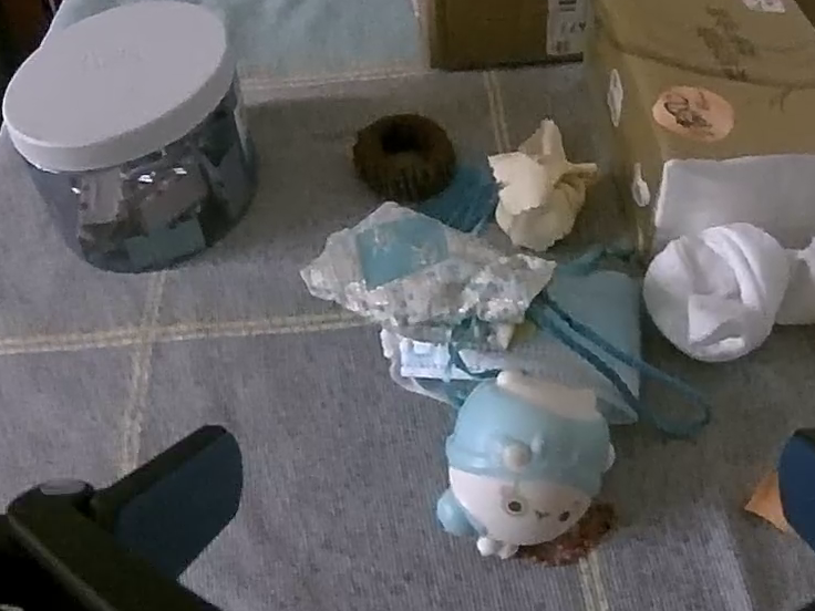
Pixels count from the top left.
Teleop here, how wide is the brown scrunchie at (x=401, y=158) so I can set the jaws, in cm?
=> 4.1 centimeters
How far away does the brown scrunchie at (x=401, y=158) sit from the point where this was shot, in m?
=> 0.358 meters
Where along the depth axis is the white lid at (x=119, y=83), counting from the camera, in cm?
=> 28.8 centimeters
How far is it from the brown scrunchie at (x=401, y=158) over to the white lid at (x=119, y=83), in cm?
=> 12.7 centimeters
